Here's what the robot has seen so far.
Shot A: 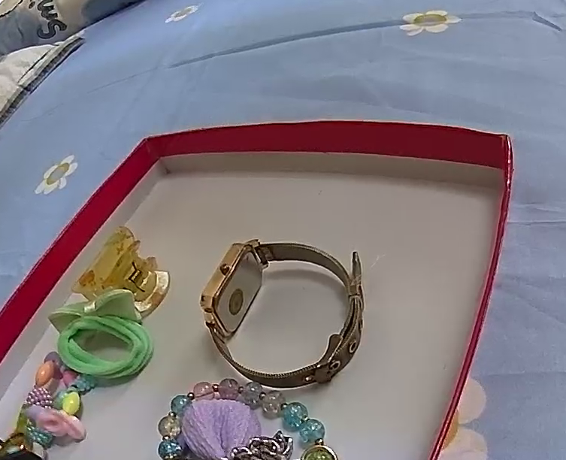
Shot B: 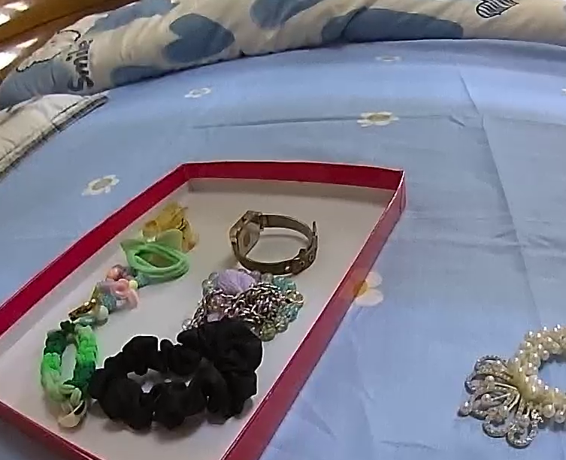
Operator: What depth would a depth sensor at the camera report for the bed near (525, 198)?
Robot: 0.339 m
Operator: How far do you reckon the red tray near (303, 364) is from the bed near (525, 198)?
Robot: 0.248 m
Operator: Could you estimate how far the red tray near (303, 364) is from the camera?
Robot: 0.204 m
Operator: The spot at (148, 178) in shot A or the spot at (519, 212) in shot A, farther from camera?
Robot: the spot at (148, 178) in shot A
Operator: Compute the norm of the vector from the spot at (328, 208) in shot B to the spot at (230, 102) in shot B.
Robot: 0.362 m
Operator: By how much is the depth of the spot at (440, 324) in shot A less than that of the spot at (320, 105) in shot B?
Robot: 0.431 m
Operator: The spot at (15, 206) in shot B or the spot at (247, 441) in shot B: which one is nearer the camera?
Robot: the spot at (247, 441) in shot B
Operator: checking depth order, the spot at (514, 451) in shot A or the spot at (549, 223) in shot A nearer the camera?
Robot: the spot at (514, 451) in shot A
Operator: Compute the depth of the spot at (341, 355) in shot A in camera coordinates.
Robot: 0.149 m
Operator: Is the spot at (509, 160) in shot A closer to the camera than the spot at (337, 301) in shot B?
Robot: yes
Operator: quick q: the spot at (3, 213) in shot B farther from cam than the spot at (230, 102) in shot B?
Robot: no
